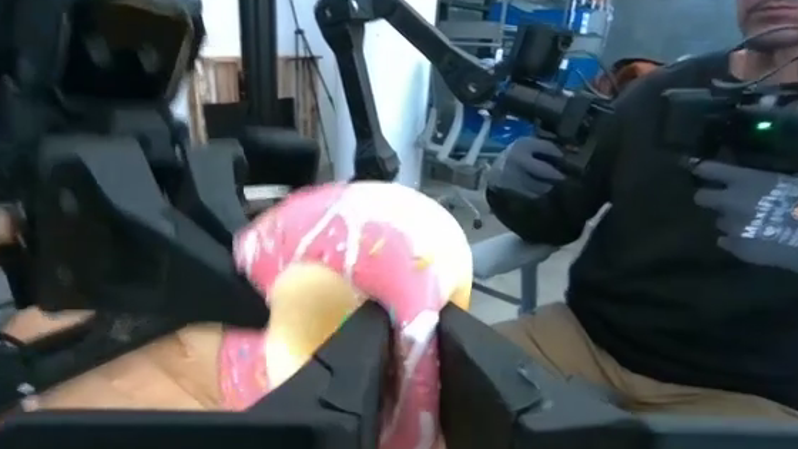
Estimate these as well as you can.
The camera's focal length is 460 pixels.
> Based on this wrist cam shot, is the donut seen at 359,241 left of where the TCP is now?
yes
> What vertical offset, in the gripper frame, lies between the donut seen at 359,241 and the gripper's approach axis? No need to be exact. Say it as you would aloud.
two centimetres up
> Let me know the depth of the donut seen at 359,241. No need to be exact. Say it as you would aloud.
eleven centimetres
